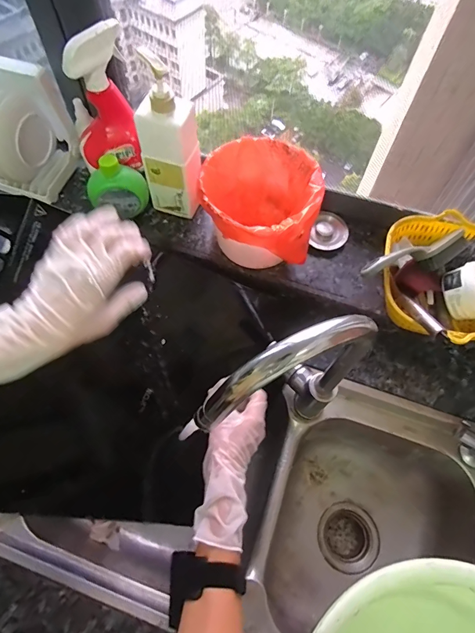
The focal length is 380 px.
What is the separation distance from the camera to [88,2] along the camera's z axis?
515mm

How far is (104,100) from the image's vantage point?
566 mm

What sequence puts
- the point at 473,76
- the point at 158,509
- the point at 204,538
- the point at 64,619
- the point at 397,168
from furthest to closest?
1. the point at 397,168
2. the point at 473,76
3. the point at 158,509
4. the point at 64,619
5. the point at 204,538

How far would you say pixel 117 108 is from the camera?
22.83 inches

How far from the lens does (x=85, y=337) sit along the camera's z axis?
0.365 meters

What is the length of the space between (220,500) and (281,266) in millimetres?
386

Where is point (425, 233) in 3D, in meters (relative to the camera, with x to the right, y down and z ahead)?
(0.309, -0.137, 0.626)

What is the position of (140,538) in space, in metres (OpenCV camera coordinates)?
(-0.168, 0.383, 0.660)

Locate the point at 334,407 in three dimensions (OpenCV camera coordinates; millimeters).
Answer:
(160, 149, 627)

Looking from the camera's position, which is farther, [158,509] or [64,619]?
[158,509]

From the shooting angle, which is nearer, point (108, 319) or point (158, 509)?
point (108, 319)

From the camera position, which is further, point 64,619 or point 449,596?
point 64,619

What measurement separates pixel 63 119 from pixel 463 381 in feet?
2.636

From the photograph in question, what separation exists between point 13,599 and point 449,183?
1518 millimetres

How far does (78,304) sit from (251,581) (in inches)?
16.87

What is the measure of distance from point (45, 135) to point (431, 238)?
687mm

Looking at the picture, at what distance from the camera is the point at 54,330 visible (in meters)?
0.341

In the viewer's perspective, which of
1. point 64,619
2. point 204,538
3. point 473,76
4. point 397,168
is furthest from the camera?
point 397,168

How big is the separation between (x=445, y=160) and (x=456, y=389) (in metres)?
0.989

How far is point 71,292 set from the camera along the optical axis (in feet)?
1.148

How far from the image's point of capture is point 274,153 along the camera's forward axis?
610 millimetres

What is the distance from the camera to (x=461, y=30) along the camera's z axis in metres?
1.021

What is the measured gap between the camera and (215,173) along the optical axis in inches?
23.40
